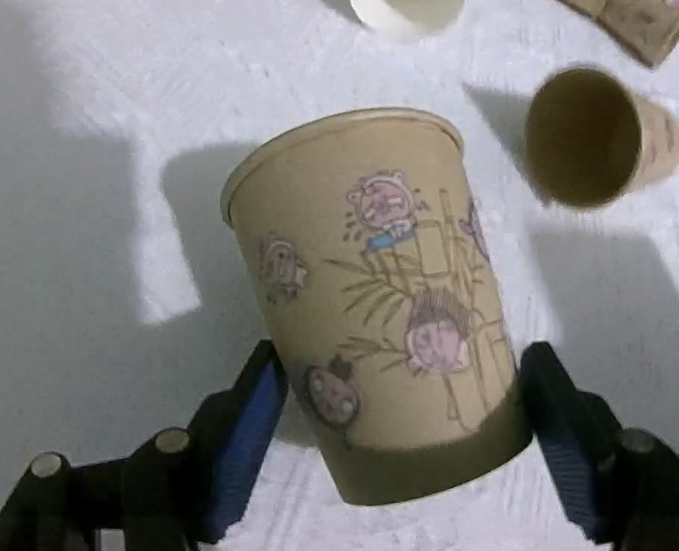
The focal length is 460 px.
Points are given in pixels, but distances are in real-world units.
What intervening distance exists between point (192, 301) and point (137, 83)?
0.385ft

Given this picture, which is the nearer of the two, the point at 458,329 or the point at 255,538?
the point at 458,329

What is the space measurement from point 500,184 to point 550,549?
0.171 metres

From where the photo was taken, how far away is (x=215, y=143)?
0.624 ft

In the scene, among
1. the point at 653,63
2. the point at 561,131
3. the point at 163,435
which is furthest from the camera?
the point at 653,63

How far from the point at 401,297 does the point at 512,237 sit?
0.134 m

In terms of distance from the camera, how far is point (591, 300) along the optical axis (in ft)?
0.645

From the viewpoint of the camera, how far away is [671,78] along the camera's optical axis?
343 millimetres

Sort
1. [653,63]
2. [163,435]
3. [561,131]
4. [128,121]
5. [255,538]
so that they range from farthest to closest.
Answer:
[653,63] → [561,131] → [128,121] → [255,538] → [163,435]

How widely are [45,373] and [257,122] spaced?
14.0cm

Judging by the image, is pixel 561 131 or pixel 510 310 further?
pixel 561 131

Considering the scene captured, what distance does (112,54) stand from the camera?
0.200m

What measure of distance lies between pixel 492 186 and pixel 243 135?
4.80 inches

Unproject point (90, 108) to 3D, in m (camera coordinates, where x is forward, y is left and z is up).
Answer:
(0.183, 0.119, 0.074)

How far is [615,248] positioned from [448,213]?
172 millimetres

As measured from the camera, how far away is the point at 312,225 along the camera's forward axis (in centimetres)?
9.2

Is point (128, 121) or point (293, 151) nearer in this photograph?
point (293, 151)

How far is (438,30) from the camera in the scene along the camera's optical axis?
247 millimetres

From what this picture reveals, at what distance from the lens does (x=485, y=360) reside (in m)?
0.093

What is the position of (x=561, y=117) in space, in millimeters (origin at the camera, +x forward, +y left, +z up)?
(211, -116, 82)

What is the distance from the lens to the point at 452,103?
0.237 metres

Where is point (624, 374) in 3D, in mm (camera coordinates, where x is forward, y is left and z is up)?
(181, -131, -50)

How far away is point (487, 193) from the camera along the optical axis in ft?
0.694
